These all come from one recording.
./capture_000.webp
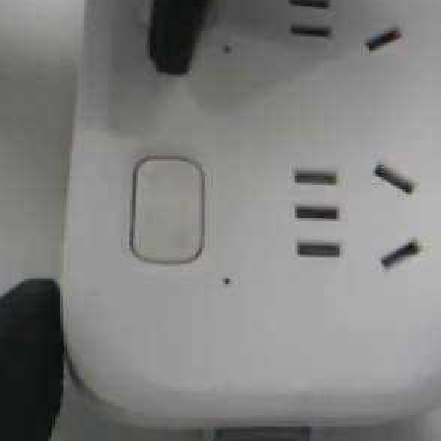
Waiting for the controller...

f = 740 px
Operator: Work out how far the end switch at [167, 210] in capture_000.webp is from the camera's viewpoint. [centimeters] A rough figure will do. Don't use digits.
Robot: Twelve centimetres.
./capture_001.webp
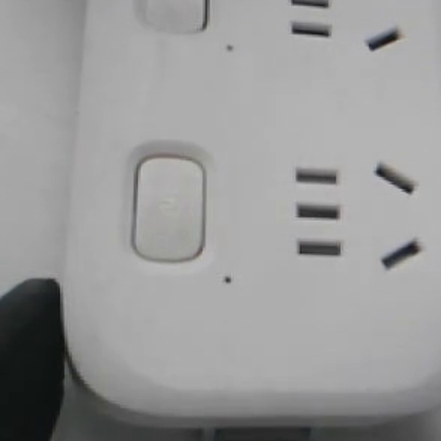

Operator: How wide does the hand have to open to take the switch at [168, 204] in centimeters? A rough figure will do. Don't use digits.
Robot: One centimetre.
